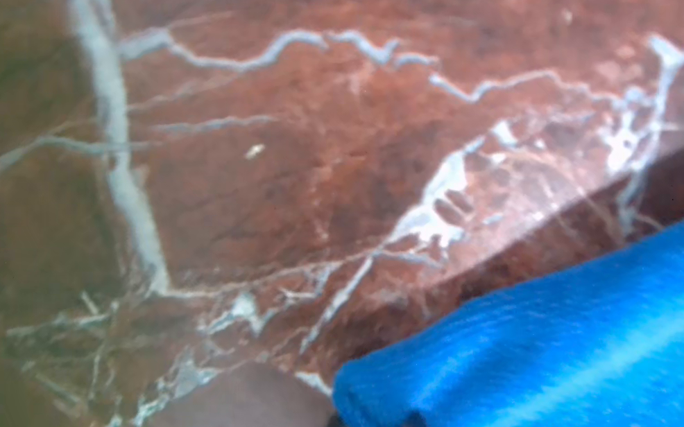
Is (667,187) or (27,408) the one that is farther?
(27,408)

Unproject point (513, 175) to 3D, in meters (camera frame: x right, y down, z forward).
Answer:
(0.031, -0.007, 0.083)

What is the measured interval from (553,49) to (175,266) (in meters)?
0.078

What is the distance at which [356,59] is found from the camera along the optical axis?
78 mm

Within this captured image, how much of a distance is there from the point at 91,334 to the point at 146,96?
4.6 centimetres

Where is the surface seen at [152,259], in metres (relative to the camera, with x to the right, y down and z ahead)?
(-0.035, 0.008, 0.092)

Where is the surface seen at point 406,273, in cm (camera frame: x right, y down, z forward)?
(1.3, 1.0, 9.0)

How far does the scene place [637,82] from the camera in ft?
0.250

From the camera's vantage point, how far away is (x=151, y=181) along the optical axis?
0.286ft

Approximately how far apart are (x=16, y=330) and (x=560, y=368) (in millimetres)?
105

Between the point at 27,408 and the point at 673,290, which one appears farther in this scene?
the point at 27,408

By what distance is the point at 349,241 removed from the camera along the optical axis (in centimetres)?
8.9

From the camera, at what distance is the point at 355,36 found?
77mm

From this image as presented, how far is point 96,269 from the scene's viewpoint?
0.094 meters

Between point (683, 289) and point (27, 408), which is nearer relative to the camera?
point (683, 289)

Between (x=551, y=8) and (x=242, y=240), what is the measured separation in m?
0.067

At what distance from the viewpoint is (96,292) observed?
0.095 metres

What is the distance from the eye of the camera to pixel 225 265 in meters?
0.092

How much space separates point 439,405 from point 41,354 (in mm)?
79

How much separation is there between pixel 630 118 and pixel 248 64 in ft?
0.222

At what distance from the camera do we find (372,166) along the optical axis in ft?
0.275
